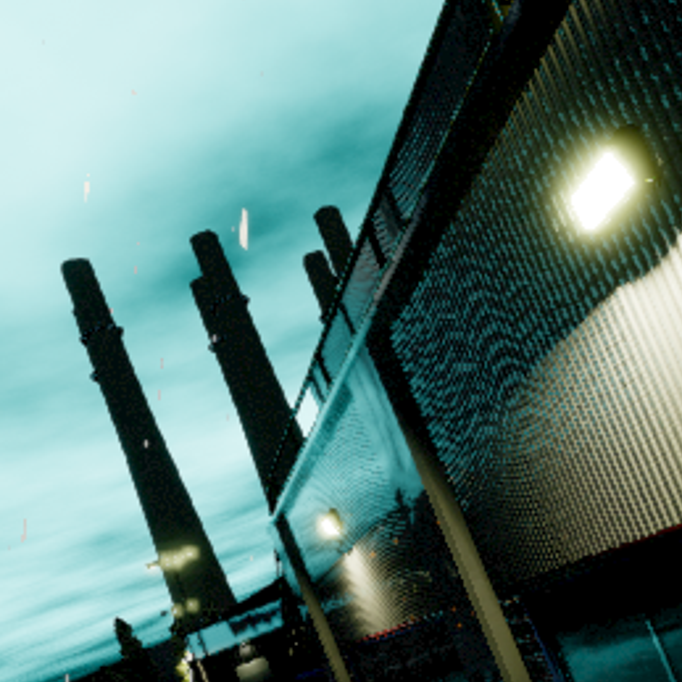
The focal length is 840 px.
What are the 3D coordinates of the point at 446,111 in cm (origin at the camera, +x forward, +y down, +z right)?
(2269, -551, 283)

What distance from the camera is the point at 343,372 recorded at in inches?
320

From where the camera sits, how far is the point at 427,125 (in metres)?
23.8

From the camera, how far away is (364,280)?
3163 centimetres

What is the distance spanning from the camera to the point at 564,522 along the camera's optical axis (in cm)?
529

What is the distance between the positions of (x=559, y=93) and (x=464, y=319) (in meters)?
1.95

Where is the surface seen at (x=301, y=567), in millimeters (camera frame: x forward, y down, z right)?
(14396, 3950, -661)

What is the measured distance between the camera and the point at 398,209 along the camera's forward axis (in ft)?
88.8

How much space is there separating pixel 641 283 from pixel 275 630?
72230 millimetres

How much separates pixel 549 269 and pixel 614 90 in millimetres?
1108

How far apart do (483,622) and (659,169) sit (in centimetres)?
420

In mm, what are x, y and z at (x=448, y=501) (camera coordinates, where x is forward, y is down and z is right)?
(6966, 1366, 921)

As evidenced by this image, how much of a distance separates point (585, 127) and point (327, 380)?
6528 mm

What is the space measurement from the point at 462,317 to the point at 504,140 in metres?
1.42

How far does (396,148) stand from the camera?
268 inches

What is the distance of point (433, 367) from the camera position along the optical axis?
6733 millimetres

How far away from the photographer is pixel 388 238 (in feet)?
93.4

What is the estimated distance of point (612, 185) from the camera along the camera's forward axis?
3.85 metres
